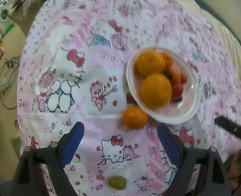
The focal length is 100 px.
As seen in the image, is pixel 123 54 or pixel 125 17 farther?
pixel 125 17

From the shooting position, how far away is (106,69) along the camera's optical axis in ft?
0.631

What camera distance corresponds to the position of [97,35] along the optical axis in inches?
8.47

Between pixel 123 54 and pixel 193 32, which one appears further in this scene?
pixel 193 32

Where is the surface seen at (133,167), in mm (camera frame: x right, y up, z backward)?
(24, -130, -162)

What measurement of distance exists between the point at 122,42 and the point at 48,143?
0.272 metres

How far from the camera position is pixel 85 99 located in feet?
0.579

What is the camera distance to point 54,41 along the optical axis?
0.184m

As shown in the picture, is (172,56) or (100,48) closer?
(100,48)

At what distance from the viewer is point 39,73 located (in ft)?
0.550

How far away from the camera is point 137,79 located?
0.690 ft

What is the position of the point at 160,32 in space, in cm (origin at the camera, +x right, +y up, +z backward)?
(12.5, 20.7, -25.9)

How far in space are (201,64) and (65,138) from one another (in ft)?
1.357

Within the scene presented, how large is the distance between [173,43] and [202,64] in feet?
0.432

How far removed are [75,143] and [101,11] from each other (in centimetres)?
39.3

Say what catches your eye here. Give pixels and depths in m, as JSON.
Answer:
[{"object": "pink Hello Kitty cloth", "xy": [89, 72], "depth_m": 0.183}, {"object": "loose tangerine", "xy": [134, 117], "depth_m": 0.161}, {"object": "white plate", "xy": [193, 89], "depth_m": 0.222}, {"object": "green grape", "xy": [117, 182], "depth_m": 0.129}]

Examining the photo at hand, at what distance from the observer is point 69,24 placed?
0.679ft

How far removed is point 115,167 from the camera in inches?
6.06
